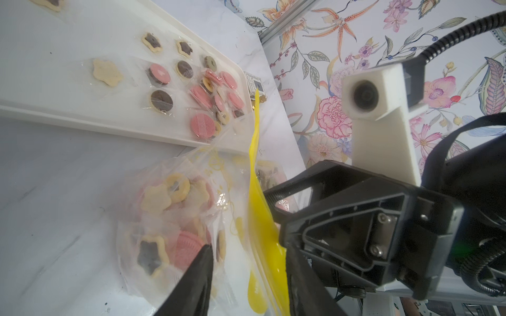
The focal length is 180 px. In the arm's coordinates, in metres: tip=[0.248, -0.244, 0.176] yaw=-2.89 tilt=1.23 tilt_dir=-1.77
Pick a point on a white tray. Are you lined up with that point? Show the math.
White tray: pixel (48, 40)
Where the gripper would land if it went straight down: (131, 261)
Error right in the image: about -0.139 m
Error up in the image: about 0.185 m
Image right, in the arm's axes = (cos(yaw), sin(yaw)) = (cos(-2.89), sin(-2.89)) = (-0.969, -0.249)
Image up, in the arm's axes = (-sin(yaw), cos(yaw)) = (0.249, -0.969)
Move = error right * image right + error up * image up = -0.139 * (-0.969, -0.249) + 0.185 * (0.249, -0.969) = (0.181, -0.145) m
New position = tip + move = (0.248, -0.244) + (0.181, -0.145) = (0.429, -0.389) m
Length of the move = sqrt(0.181^2 + (-0.145)^2) = 0.232 m
Lined up (within 0.02 m)? 0.232 >= 0.02, so no
